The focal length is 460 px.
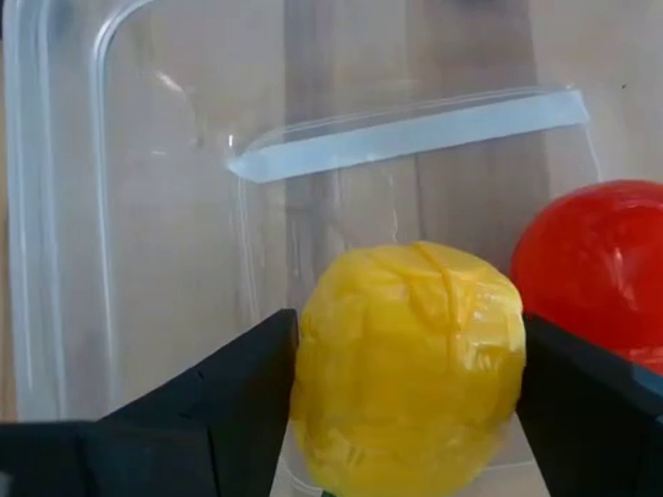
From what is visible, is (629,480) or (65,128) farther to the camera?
(65,128)

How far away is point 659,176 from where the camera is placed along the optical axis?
13.6 centimetres

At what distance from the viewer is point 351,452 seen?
3.23 inches

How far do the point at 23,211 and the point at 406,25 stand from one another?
0.14 metres

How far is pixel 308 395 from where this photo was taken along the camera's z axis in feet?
0.28

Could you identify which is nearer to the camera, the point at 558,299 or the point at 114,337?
the point at 558,299

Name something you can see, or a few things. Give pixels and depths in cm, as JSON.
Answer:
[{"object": "yellow toy fruit", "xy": [409, 364], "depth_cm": 7.7}]

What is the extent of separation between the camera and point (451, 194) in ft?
0.46

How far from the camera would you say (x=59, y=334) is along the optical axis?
143 millimetres

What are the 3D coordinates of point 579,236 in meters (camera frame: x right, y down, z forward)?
(0.061, -0.003, 0.108)

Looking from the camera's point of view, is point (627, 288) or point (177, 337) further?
point (177, 337)

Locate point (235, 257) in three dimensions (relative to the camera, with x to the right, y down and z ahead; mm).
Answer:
(-29, 3, 142)

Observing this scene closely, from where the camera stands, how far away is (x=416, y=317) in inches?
3.07

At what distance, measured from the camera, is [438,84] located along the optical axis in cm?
14.6

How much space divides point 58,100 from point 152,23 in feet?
0.13

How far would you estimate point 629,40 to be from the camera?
0.468 feet

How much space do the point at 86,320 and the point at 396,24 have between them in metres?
0.14
